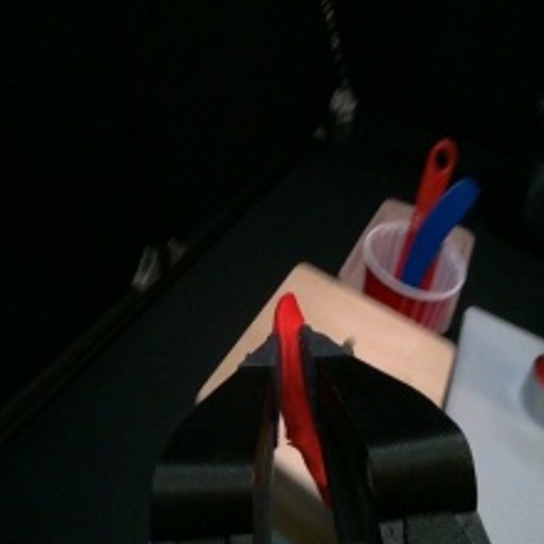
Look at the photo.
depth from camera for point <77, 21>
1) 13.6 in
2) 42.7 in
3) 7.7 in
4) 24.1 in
1) 13.6 in
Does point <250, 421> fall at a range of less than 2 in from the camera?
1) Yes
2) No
2) No
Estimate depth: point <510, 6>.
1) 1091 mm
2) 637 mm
2) 637 mm
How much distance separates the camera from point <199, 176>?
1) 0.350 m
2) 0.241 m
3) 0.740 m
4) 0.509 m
4) 0.509 m
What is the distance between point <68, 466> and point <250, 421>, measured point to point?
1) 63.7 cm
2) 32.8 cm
2) 32.8 cm
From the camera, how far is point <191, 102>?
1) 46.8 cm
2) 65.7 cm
1) 46.8 cm
